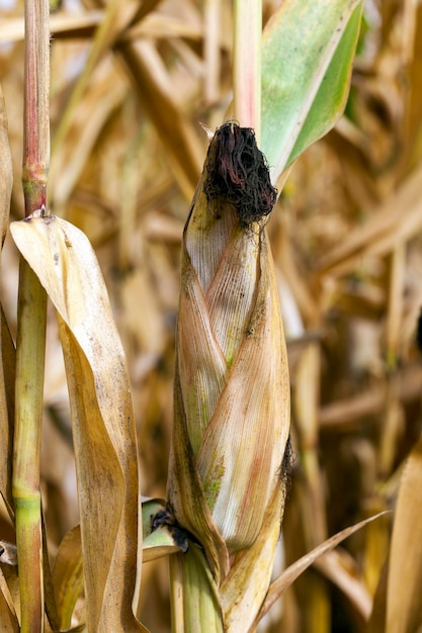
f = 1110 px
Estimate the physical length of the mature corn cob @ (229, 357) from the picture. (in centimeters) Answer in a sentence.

At its longest, the mature corn cob @ (229, 357) measures roughly 23.7 centimeters.

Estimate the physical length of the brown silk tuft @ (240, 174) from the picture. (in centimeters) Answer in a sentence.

At its longest, the brown silk tuft @ (240, 174) measures roughly 5.1 centimeters.

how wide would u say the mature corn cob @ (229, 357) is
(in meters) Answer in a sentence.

A grasp on the mature corn cob @ (229, 357) requires a jaw opening of about 0.055 meters.

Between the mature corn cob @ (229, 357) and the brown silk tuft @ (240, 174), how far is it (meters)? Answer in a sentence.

A string stretched from the brown silk tuft @ (240, 174) to the mature corn cob @ (229, 357) would measure 0.097 meters.

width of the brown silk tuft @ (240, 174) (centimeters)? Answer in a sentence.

The breadth of the brown silk tuft @ (240, 174) is about 3.4 centimeters.

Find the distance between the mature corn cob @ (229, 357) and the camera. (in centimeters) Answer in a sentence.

Relative to the camera, the mature corn cob @ (229, 357) sits at a depth of 58.6 centimeters.

